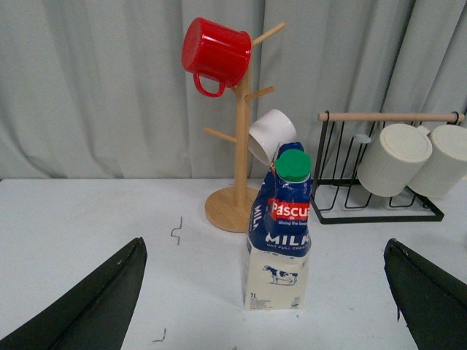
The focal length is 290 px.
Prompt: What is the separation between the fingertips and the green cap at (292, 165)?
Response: 0.169 m

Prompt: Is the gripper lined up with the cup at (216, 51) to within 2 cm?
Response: Nope

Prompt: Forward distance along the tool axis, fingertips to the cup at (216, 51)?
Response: 0.302 m

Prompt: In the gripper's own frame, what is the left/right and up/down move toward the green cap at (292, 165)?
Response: 0.045 m to the right, 0.050 m down

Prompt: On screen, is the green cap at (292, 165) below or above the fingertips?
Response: Above

